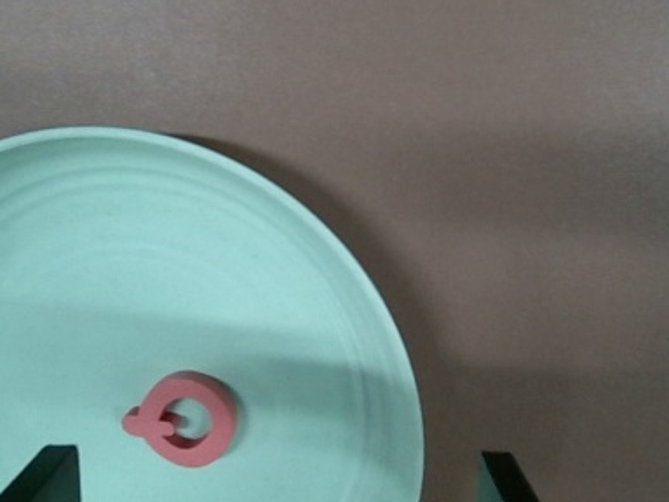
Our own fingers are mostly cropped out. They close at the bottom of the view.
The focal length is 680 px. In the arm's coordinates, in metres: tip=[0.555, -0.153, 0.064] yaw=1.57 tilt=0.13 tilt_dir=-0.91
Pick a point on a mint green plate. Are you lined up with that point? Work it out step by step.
Mint green plate: at (63, 269)
Spot straight below the gripper: (311, 380)
Offset right in the picture: about -0.086 m
Offset up in the picture: about 0.037 m
Picture right, in the arm's axes = (cos(yaw), sin(yaw)) = (cos(1.57), sin(1.57)) = (0.001, 1.000)
Picture up, in the arm's axes = (-sin(yaw), cos(yaw)) = (-1.000, 0.001)
Move = offset right * picture right + offset up * picture up = -0.086 * (0.001, 1.000) + 0.037 * (-1.000, 0.001) = (-0.037, -0.086) m
Target = tip + move = (0.555, -0.153) + (-0.037, -0.086) = (0.518, -0.239) m
Length of the move = sqrt((-0.037)^2 + (-0.086)^2) = 0.094 m
Lined up (within 0.02 m)? 0.094 >= 0.02, so no
